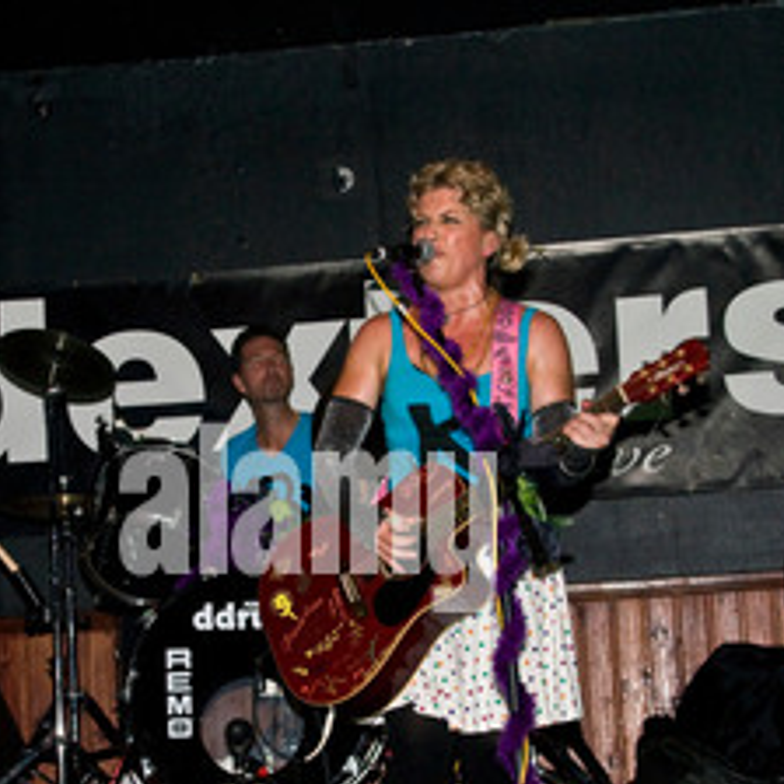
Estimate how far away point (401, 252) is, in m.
3.432
